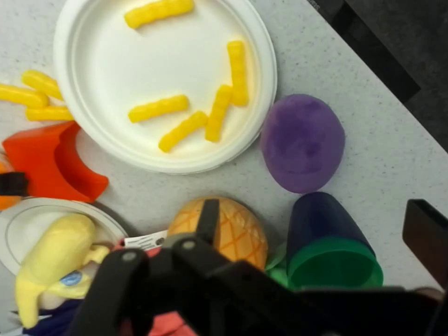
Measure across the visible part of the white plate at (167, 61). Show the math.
Physical size ≈ 17.8 cm
Edge pixels: (59, 87), (276, 87)
Apparent size = 276 - 59 = 217 px
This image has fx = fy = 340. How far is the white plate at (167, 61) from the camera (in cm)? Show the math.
Distance from the camera = focal length * physical size / apparent size = 340 * 17.8 / 217 = 27.9 cm
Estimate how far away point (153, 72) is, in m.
0.286
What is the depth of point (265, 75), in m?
0.274
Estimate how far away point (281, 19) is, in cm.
26.5
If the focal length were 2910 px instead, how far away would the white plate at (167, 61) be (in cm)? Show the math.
Distance from the camera = focal length * physical size / apparent size = 2910 * 17.8 / 217 = 238.7 cm
